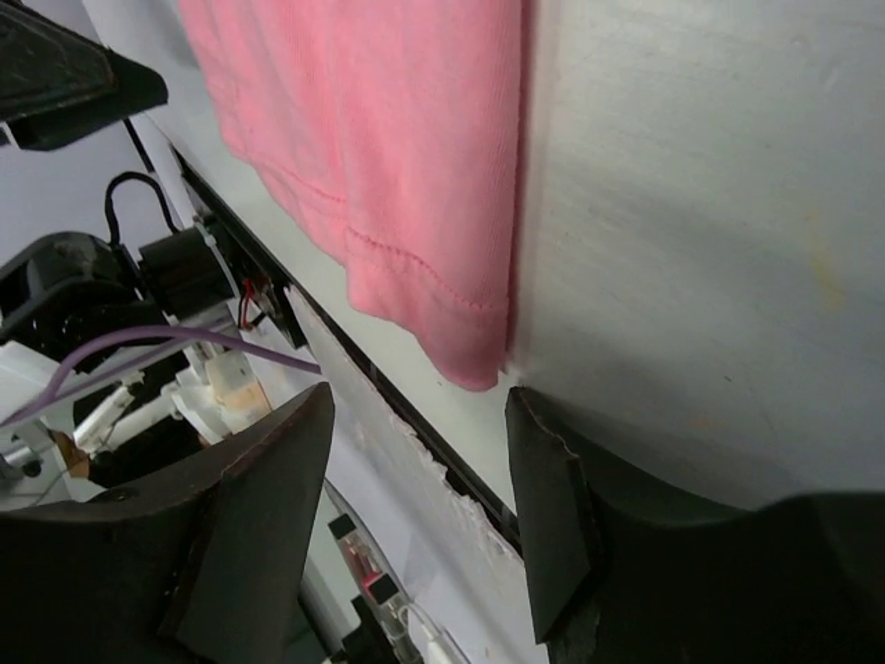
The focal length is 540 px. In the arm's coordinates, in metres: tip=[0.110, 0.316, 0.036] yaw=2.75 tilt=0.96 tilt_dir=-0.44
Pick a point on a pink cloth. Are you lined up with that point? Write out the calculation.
Pink cloth: pixel (369, 109)
Where the gripper would land if it went straight down: (448, 384)
Error right in the image: about -0.037 m
Error up in the image: about 0.065 m
Image right, in the arm's axes = (cos(yaw), sin(yaw)) = (cos(2.75), sin(2.75)) = (-0.924, 0.382)
Image up, in the arm's axes = (-sin(yaw), cos(yaw)) = (-0.382, -0.924)
Move = error right * image right + error up * image up = -0.037 * (-0.924, 0.382) + 0.065 * (-0.382, -0.924) = (0.009, -0.074) m
New position = tip + move = (0.110, 0.316) + (0.009, -0.074) = (0.119, 0.242) m
Length of the move = sqrt(0.009^2 + (-0.074)^2) = 0.075 m
Lined up (within 0.02 m)? 0.075 >= 0.02, so no
